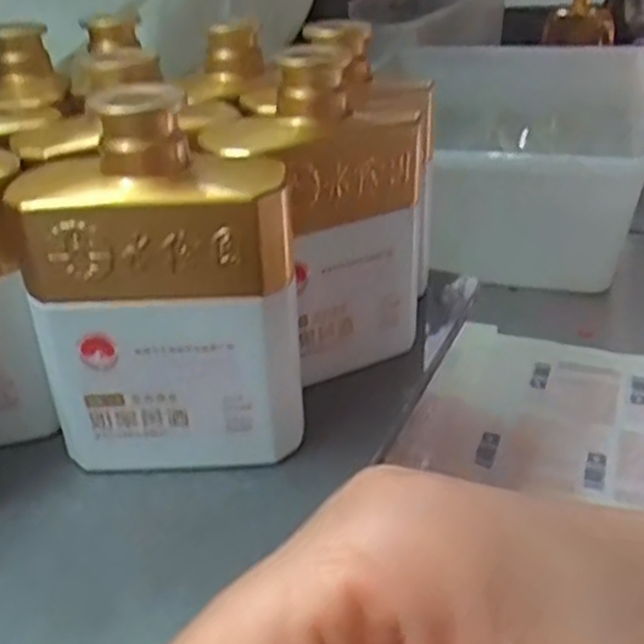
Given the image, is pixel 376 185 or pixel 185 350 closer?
pixel 185 350

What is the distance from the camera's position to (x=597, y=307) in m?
0.726

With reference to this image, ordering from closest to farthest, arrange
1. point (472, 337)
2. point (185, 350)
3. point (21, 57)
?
point (185, 350) < point (21, 57) < point (472, 337)

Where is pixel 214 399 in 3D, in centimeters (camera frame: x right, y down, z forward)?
(-4.8, 3.5, 33.3)

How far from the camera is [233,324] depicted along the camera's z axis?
0.312 meters

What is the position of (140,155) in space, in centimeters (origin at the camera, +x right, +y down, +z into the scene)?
(-7.0, -6.4, 29.1)

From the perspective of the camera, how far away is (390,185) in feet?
1.214

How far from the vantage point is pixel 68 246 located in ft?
0.963

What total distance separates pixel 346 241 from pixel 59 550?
0.194 meters

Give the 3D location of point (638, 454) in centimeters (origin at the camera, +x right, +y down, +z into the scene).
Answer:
(22.1, 9.3, 52.2)

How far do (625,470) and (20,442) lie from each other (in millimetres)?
386

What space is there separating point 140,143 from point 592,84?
0.871 meters

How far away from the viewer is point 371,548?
0.110m

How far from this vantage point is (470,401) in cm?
58.4

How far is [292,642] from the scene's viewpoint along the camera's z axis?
10.7 centimetres

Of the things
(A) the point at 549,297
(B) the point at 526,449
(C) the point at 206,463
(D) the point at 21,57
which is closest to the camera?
(C) the point at 206,463

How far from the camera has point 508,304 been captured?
719 mm

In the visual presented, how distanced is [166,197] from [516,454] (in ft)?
1.174

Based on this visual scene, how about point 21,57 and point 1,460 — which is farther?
point 21,57

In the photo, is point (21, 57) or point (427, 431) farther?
point (427, 431)

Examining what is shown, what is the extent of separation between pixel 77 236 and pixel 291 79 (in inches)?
4.89

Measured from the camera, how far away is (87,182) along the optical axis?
29.5 centimetres
